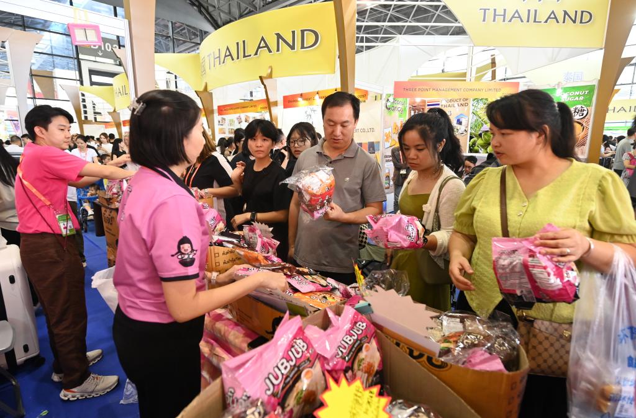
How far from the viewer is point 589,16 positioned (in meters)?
3.31

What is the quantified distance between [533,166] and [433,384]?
823mm

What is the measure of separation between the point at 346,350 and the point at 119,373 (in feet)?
7.94

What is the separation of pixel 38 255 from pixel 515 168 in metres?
2.55

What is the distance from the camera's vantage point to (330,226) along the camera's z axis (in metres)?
2.02

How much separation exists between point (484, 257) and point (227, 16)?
18.3m

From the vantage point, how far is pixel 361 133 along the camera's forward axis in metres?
5.84

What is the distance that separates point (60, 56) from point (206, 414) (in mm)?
17926

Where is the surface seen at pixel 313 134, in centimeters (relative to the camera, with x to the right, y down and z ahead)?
(-4, -75, 340)

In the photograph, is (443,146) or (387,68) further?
(387,68)

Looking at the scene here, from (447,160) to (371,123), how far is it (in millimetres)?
4133

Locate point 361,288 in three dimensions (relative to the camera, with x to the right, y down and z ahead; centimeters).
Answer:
(16, 29, 124)

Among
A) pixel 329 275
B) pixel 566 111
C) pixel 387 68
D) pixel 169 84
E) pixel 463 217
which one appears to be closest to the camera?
pixel 566 111

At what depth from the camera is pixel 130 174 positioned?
210 cm

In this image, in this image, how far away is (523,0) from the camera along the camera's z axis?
3.34 meters

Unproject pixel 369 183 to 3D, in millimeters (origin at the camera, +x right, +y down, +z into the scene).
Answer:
(300, -151, 1989)

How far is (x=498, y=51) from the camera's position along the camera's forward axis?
1082 cm

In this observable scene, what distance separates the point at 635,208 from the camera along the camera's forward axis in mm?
5266

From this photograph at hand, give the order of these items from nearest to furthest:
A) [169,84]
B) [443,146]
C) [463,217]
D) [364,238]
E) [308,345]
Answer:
[308,345]
[463,217]
[443,146]
[364,238]
[169,84]

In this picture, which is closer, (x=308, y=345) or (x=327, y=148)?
(x=308, y=345)

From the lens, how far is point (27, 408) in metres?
2.19

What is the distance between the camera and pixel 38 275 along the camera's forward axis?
205cm

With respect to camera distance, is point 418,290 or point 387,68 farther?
point 387,68
